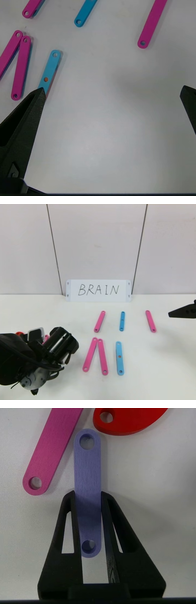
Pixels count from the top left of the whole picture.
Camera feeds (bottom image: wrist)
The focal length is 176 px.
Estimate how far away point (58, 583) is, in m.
0.065
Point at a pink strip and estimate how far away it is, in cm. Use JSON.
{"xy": [50, 452], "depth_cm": 11.7}
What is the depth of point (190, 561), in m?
0.130
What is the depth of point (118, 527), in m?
0.097
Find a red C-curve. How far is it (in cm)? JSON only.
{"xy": [129, 419], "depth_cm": 11.4}
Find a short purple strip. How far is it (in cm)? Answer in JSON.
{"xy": [87, 470], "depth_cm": 11.2}
